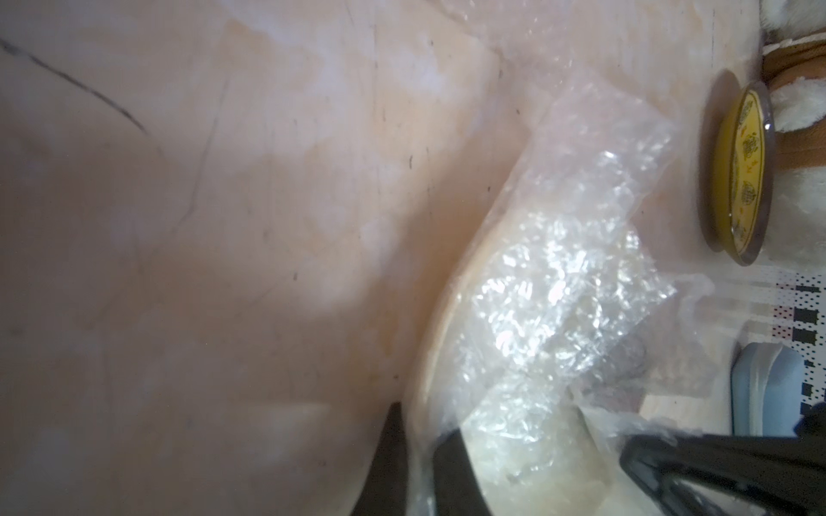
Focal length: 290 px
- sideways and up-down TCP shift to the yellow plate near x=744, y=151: right: 27 cm, up: 5 cm
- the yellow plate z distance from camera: 24 cm
